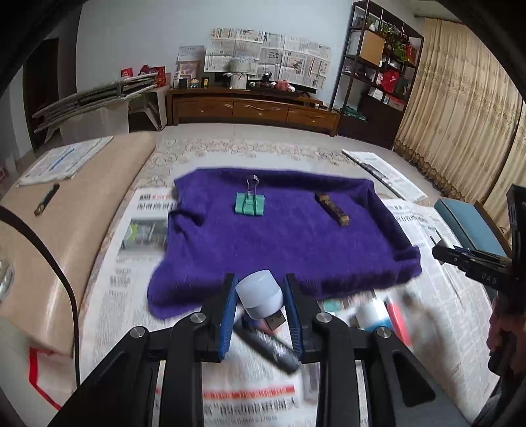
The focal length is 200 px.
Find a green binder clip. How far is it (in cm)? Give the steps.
Pixel: (250, 203)
Endpoints: (236, 193), (264, 196)
Span in the image = √((264 - 236)² + (196 - 193)²) = 28 px
Real span ≈ 4.1 cm
Distance = focal length · real span / span in the image = 200 · 4.1 / 28 = 29.3 cm
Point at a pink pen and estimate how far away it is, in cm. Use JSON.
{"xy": [396, 315], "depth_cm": 19.4}
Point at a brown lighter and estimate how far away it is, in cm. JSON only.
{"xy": [332, 208], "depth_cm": 32.0}
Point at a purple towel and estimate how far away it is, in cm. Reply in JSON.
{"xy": [279, 236], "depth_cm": 27.3}
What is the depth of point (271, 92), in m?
1.665
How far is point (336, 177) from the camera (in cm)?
35.8
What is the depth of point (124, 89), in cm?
74.6
